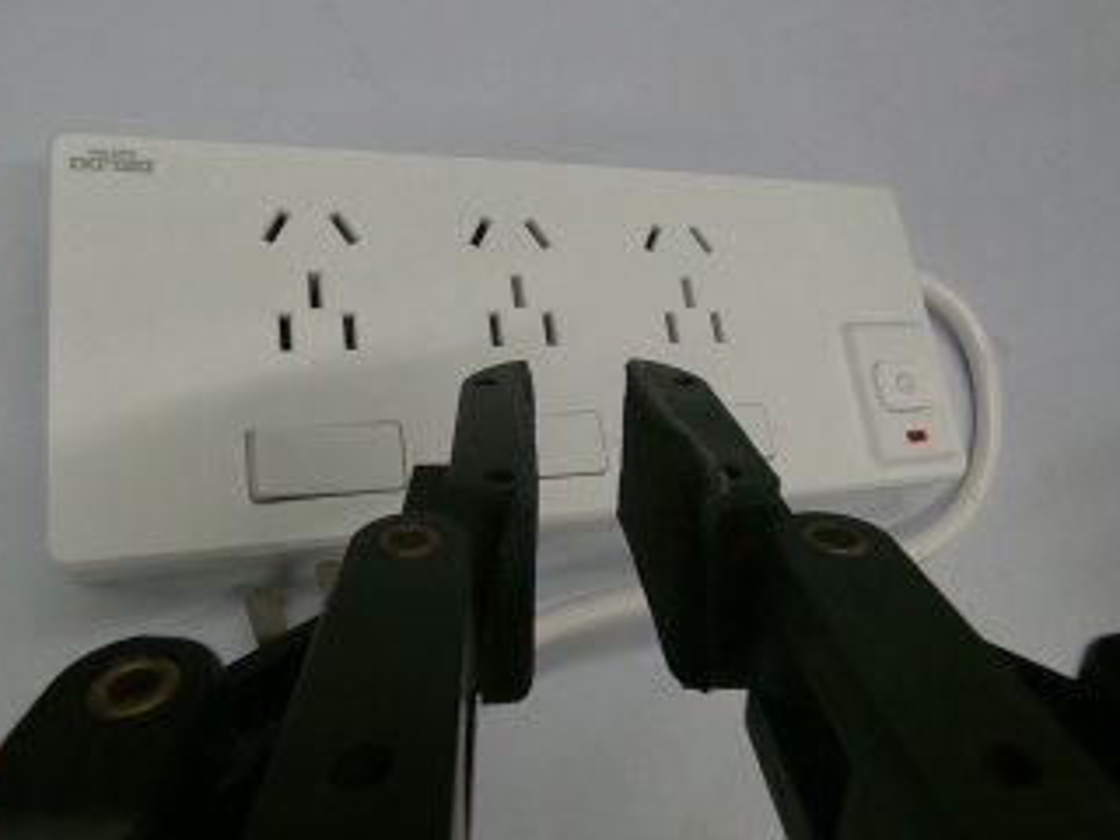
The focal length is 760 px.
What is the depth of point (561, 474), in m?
0.160
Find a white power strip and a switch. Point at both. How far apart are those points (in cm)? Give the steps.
White power strip: pixel (292, 285), depth ~ 15.1 cm
Switch: pixel (309, 463), depth ~ 14.2 cm
Offset in the image plane ~ 3.6 cm
Depth offset = 15.1 - 14.2 = 0.9 cm
Straight-line distance = sqrt(offset in the image plane**2 + depth offset**2) = sqrt(3.6**2 + 0.9**2) = 3.7 cm
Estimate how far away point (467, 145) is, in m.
0.203
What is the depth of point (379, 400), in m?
0.151
